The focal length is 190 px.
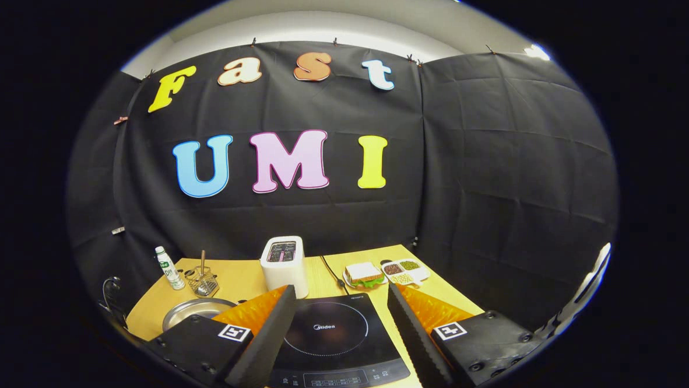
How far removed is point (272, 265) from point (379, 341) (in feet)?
1.186

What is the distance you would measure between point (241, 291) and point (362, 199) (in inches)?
29.41

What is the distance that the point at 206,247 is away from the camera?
2.445ft

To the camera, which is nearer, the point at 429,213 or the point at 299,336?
the point at 299,336

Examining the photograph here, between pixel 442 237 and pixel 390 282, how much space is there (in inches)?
22.89

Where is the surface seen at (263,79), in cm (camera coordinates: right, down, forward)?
(-40.2, -66.2, 71.3)

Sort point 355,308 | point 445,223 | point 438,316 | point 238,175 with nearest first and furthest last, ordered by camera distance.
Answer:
point 438,316 → point 355,308 → point 238,175 → point 445,223

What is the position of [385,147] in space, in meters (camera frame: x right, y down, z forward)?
(0.223, -0.285, 0.979)

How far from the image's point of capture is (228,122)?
2.297 ft

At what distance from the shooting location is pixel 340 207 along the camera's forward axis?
93.9 centimetres

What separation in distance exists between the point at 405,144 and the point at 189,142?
1164mm

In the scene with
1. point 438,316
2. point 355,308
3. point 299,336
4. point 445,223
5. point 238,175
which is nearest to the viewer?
point 438,316

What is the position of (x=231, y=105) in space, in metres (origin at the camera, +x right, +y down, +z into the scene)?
(-0.536, -0.495, 0.688)

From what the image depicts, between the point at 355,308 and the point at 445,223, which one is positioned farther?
the point at 445,223

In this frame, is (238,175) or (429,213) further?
(429,213)

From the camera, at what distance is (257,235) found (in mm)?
831

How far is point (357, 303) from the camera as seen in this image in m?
0.421

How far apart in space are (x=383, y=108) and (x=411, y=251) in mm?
1030

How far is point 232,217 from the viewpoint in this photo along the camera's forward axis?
2.560ft

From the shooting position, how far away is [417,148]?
3.450ft

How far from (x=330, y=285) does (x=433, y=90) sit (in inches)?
52.23

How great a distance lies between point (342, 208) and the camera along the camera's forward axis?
94.4 centimetres

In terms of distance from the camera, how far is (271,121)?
76.7cm
